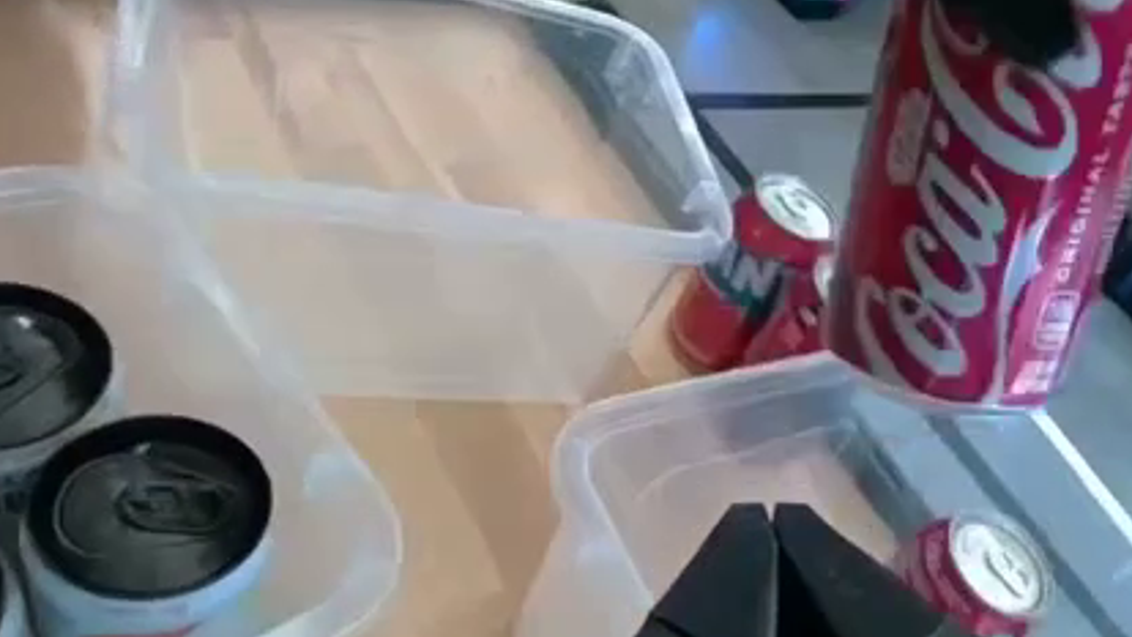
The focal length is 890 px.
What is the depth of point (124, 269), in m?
0.299
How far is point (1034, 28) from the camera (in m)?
0.184
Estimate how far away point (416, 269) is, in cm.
39.3
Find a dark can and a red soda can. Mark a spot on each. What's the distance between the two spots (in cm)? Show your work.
Dark can: at (146, 518), depth ≈ 22.1 cm
Red soda can: at (974, 567), depth ≈ 38.7 cm
Gap across the image ≈ 26.3 cm
Depth gap = 38.7 - 22.1 = 16.6 cm
Distance = √(gap across the image² + depth gap²) = √(26.3² + 16.6²) = 31.1 cm
